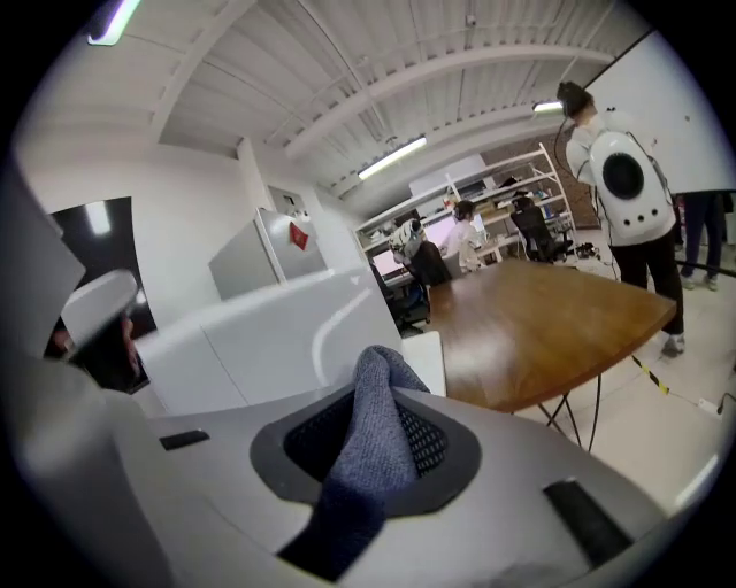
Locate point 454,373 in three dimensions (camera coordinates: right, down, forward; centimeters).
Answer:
(19.1, 17.7, 34.9)

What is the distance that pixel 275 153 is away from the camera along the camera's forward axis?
5.076 feet

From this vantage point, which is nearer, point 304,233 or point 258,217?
point 258,217

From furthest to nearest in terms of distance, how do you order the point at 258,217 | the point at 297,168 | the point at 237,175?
the point at 297,168
the point at 237,175
the point at 258,217

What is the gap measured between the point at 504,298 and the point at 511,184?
319.4cm

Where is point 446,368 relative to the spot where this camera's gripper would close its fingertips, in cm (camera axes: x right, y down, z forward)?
(19.1, 12.2, 27.3)

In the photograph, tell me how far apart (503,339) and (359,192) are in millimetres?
3858

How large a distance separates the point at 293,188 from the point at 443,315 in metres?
2.004

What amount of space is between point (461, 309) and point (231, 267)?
118.1 cm

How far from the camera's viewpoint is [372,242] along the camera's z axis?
330.5 centimetres

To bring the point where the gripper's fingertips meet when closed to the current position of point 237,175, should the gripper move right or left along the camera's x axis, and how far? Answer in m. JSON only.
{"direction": "left", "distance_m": 1.307}

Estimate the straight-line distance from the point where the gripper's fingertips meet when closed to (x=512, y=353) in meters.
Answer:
0.389

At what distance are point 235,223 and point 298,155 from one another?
1328 mm

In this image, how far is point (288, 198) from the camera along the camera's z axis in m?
1.550

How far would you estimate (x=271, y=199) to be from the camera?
1347 mm

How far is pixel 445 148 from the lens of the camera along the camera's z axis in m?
2.652

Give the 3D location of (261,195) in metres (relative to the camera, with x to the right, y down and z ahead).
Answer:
(-0.989, -0.912, 1.310)

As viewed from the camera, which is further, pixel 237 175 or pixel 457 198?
pixel 457 198

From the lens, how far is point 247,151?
4.043ft

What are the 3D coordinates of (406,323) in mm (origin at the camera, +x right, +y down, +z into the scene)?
(530, 406, 2463)

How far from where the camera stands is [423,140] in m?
1.965

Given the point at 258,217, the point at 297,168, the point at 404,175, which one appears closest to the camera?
the point at 258,217

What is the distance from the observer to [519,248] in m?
2.417

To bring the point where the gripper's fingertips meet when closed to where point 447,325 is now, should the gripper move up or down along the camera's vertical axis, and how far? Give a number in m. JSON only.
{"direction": "down", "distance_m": 0.053}

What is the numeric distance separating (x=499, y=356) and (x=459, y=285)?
2.224 ft

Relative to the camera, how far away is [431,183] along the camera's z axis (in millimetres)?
3681

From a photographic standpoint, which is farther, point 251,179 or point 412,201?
point 412,201
